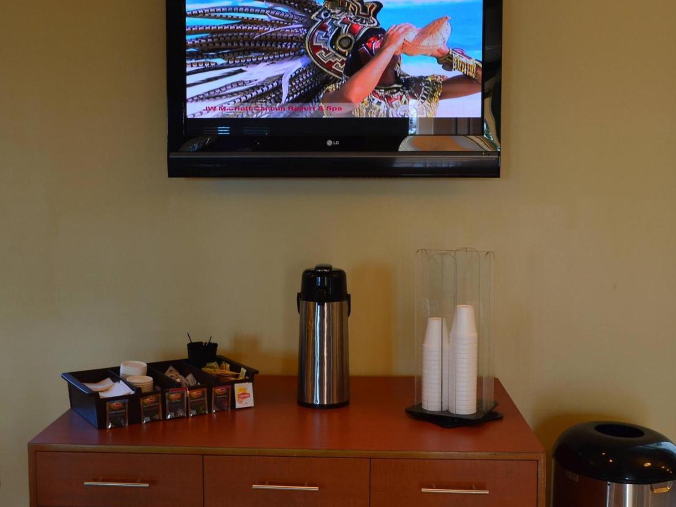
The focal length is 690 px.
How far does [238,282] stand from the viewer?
2274 millimetres

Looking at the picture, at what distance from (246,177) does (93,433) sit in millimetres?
893

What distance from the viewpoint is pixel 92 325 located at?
7.48ft

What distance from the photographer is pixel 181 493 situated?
167cm

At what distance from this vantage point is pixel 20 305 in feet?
7.47

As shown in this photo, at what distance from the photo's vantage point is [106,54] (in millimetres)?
2211

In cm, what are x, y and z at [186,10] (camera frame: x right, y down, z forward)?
(-46, -74, 207)

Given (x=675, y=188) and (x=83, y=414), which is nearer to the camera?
(x=83, y=414)

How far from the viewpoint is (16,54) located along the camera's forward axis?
2217mm

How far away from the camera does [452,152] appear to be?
6.85ft

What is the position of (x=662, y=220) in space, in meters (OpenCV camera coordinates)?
(1.02, -0.10, 2.22)

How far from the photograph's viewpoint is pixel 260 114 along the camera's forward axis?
2104 millimetres

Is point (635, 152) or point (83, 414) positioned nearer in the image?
point (83, 414)

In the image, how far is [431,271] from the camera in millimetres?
2026

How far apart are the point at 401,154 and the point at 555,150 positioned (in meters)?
0.51

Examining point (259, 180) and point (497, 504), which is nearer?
point (497, 504)

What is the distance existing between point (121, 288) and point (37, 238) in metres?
0.32

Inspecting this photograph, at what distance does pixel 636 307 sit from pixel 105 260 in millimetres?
1731

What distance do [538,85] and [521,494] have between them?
1.24 metres

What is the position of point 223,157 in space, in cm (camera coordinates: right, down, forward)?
(-35, -29, 210)

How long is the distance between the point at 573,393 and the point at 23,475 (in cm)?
185
